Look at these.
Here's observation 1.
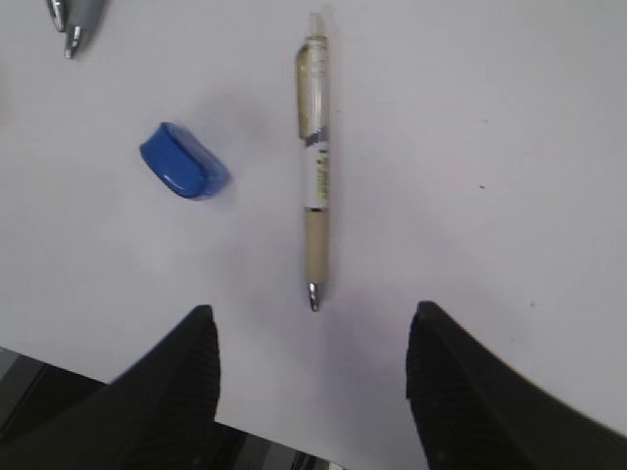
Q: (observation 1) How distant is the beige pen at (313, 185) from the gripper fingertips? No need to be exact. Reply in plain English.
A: About 13cm straight-line.
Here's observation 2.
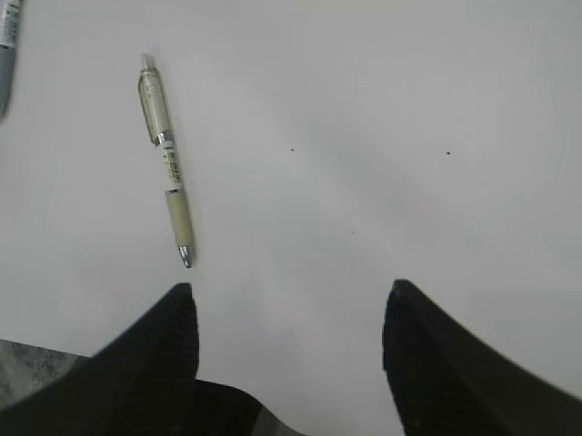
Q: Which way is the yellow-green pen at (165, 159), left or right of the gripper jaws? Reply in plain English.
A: Confirmed: left.
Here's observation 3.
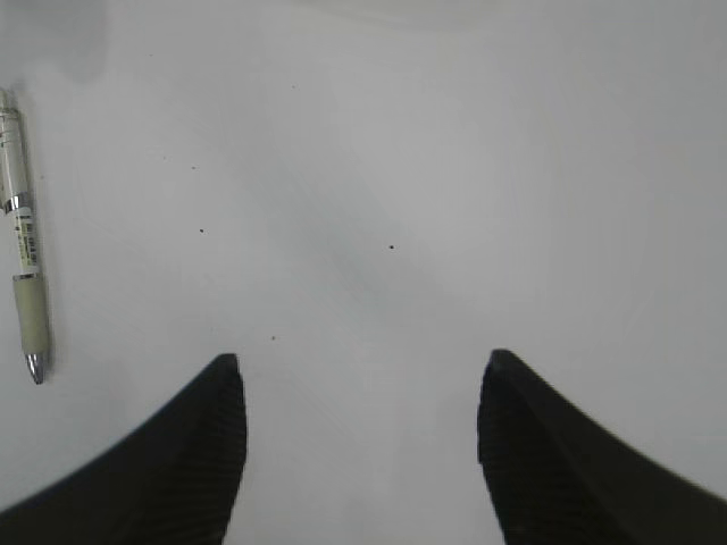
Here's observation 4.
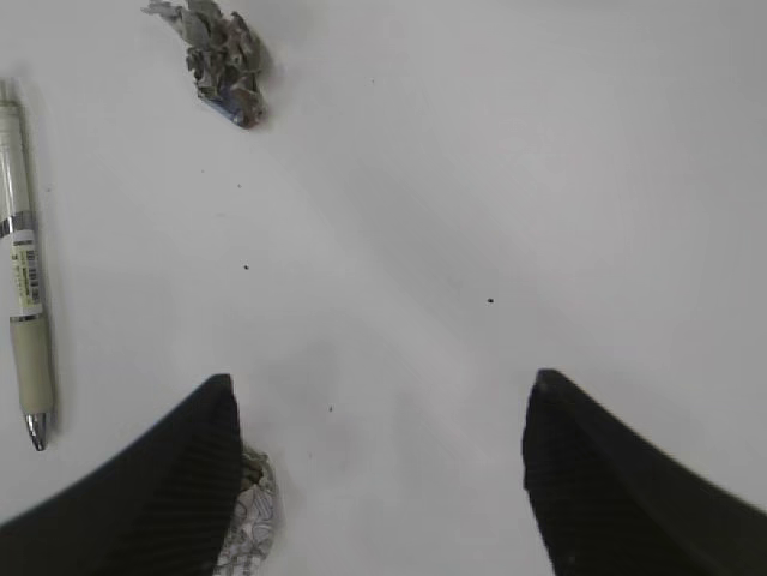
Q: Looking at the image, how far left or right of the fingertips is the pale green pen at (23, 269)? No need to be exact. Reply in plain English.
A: My estimate is 14cm left.
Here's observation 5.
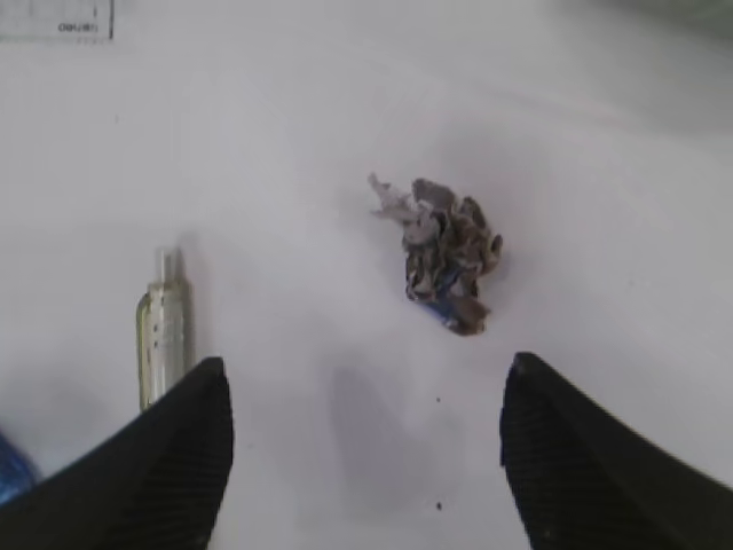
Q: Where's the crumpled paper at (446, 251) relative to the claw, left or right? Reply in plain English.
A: From what I can see, right.
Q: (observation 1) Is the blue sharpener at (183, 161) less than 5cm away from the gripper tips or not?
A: No.
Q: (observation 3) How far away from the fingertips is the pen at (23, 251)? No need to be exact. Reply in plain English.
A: Distance is 23cm.
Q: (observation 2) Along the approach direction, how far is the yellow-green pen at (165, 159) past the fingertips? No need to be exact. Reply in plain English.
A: Roughly 19cm.
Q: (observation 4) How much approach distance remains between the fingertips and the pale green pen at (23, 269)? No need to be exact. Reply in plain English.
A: 11cm more.
